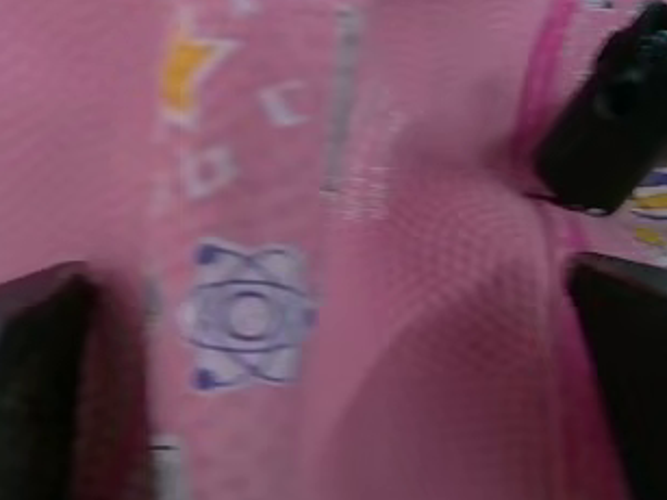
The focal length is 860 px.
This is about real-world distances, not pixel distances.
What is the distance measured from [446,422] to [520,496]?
0.01 metres

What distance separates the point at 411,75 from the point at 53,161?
0.161 ft

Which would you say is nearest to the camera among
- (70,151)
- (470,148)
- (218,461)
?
(218,461)

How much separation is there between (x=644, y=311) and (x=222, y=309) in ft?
0.15

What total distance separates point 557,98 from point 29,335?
9.0 cm

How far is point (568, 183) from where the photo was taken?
0.423ft

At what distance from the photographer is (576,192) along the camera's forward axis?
5.10 inches

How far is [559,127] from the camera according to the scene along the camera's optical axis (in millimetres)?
128

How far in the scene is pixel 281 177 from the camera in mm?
69

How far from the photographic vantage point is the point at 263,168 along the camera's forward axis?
0.226ft

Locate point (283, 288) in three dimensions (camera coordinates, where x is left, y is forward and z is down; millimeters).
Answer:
(4, 71, 3)

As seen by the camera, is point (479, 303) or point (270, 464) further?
point (479, 303)

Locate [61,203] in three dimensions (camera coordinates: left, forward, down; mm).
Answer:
(32, 100, -5)

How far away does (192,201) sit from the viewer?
6.9 centimetres

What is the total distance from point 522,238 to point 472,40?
1.16 inches

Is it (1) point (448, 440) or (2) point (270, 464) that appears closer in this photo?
(2) point (270, 464)

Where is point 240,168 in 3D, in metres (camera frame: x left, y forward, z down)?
(0.007, 0.068, -0.006)

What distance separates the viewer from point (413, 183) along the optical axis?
0.11 m

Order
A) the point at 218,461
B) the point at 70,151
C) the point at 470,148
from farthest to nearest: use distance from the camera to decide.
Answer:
the point at 470,148
the point at 70,151
the point at 218,461

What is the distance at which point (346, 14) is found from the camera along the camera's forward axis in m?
0.07

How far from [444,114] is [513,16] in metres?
0.02

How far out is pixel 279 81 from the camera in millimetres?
69

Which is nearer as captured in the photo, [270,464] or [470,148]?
[270,464]
